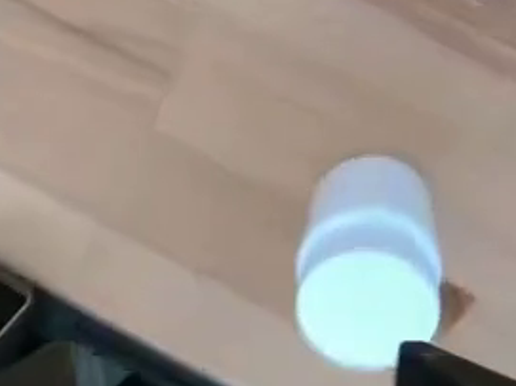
Operator: Measure the width of the bottle near [368, 265] from the image. Report lengths in cm. Answer in JSON.
Robot: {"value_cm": 3.7}
Operator: The bottle near [368, 265] — depth, in cm? Answer in JSON.
Robot: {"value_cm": 15.0}
